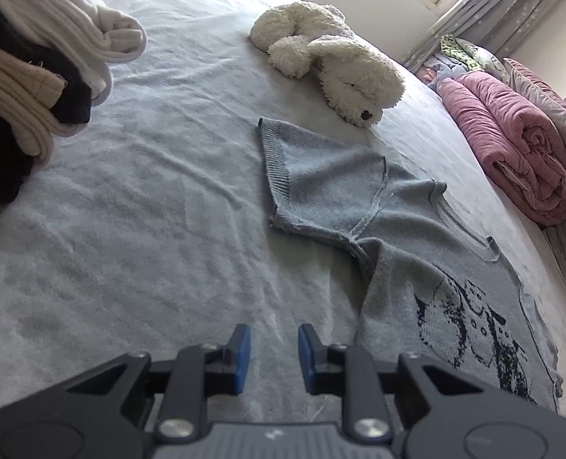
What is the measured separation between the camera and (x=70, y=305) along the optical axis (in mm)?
137

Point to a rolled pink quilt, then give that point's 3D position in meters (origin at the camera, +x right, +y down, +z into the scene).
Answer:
(518, 153), at (0.789, -0.269, 0.896)

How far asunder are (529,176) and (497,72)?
0.978 metres

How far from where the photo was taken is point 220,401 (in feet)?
0.490

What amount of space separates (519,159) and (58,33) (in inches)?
47.24

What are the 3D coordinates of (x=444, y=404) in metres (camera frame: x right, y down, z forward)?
(0.038, 0.039, 0.062)

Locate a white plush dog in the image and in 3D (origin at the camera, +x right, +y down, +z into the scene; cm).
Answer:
(335,60), at (7.8, -24.7, 43.7)

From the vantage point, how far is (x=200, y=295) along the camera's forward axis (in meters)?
0.181

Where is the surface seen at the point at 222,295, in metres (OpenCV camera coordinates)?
(-0.035, 0.038, 0.189)

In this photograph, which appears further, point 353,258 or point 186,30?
point 186,30

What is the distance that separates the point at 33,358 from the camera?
0.112 meters

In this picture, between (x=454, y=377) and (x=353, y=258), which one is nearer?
(x=454, y=377)

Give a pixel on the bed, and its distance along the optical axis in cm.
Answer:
(171,216), 20.3 cm

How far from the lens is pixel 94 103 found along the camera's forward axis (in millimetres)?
184

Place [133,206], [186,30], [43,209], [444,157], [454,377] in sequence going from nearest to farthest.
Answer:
[454,377] → [43,209] → [133,206] → [186,30] → [444,157]

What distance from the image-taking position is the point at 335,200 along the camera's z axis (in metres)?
0.306

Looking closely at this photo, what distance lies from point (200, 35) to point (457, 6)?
7.514 feet

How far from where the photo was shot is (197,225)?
0.210 m

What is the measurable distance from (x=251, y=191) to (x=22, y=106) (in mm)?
177

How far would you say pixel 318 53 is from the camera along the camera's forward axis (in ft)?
1.410
